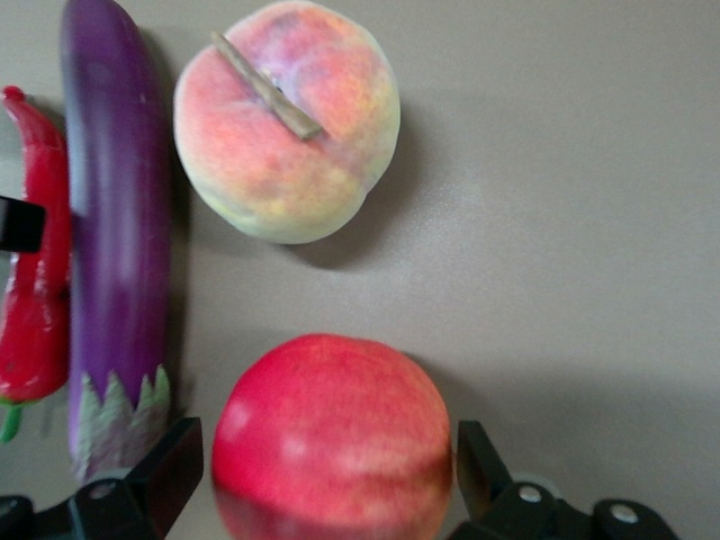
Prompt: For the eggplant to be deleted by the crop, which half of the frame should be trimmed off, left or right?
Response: left

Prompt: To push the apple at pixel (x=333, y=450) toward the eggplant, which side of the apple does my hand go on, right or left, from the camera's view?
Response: right

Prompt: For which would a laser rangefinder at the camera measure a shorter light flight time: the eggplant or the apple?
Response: the apple

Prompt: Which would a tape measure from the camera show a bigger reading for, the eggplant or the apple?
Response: the eggplant

